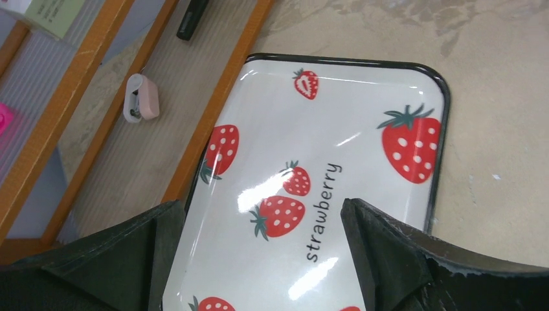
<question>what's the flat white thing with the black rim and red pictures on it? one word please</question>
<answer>tray</answer>
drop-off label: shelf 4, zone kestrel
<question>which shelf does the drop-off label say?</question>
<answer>the label says shelf 4.</answer>
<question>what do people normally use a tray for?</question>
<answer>it's normally used for carrying or serving food and drinks.</answer>
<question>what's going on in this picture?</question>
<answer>a gripper's two dark fingers are over a white tray with a fruit design, next to a wood-framed rack or board holding a few small items, all on a shiny beige surface.</answer>
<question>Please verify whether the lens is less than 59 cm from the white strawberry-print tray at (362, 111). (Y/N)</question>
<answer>Y</answer>
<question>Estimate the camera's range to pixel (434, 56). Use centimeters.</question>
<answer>31.1</answer>
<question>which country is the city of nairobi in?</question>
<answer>kenya</answer>
